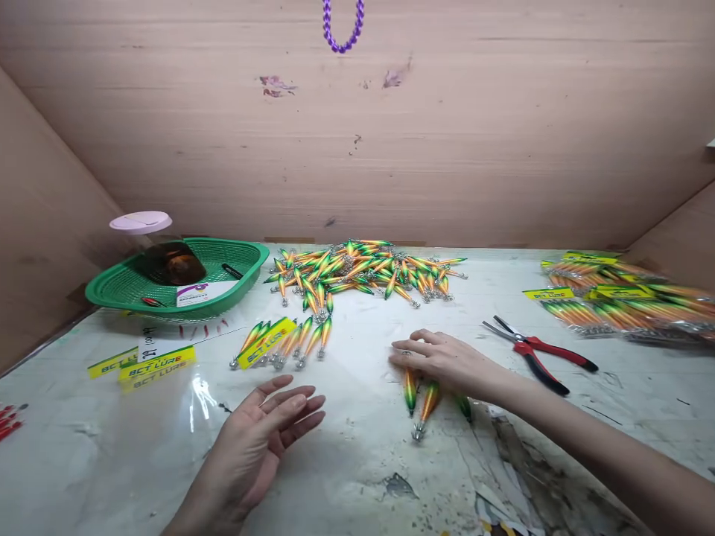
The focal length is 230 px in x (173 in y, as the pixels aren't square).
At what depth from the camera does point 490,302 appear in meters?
0.506

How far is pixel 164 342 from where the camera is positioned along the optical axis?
1.249ft

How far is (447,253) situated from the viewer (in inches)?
24.14

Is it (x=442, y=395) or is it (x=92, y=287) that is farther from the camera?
(x=92, y=287)

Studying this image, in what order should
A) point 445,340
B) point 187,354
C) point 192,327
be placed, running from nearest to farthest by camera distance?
point 445,340 → point 187,354 → point 192,327

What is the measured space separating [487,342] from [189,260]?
0.624m

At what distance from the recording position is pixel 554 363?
1.273ft

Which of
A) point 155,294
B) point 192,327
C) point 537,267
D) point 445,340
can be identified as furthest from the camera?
point 537,267

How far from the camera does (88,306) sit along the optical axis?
437 millimetres

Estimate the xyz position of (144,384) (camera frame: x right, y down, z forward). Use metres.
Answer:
(-0.306, 0.222, 0.319)

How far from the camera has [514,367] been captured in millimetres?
375

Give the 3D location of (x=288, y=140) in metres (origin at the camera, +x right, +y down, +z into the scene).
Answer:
(-0.116, -0.285, 0.391)

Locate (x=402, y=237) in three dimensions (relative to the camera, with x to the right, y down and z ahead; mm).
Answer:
(107, -99, 568)

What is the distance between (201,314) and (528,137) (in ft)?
2.199

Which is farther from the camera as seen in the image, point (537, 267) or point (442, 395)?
point (537, 267)

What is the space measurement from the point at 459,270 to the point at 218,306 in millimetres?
533

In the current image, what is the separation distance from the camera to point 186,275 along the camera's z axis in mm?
510

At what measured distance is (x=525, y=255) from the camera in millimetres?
636

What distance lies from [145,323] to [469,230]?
28.28 inches

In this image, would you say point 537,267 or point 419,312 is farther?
point 537,267

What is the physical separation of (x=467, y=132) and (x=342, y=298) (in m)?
0.443

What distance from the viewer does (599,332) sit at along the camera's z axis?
1.452 ft

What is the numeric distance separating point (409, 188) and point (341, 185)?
136mm
